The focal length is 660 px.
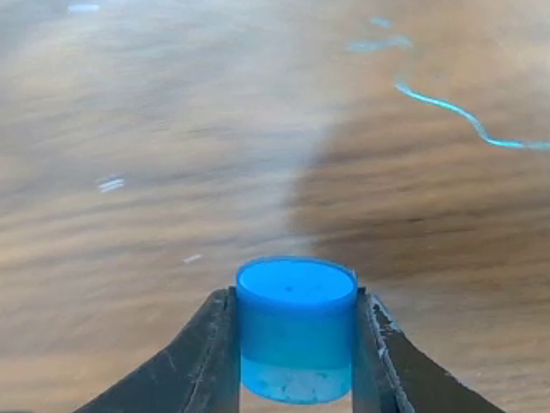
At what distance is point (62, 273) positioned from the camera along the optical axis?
0.663 feet

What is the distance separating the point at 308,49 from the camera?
0.155 m

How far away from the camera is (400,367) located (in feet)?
0.318

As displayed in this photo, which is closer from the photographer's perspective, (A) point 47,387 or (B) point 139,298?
(B) point 139,298

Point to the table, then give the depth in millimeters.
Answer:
(9, 151), 190 millimeters

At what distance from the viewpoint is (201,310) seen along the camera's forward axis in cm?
13.0

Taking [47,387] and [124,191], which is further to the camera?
[47,387]

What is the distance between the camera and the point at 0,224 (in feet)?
0.660

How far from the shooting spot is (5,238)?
7.98 inches

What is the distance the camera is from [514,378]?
17.4cm

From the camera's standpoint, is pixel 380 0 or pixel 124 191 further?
pixel 124 191

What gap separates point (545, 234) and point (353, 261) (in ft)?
0.159

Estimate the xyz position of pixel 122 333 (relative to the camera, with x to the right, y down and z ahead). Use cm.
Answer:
(-4.7, 3.9, 20.5)

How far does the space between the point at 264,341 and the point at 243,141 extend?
0.055 metres

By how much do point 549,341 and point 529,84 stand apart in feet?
0.223

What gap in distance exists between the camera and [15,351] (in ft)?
0.725

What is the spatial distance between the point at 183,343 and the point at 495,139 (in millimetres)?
87

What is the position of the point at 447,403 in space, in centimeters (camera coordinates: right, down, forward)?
(2.2, 2.5, 8.3)
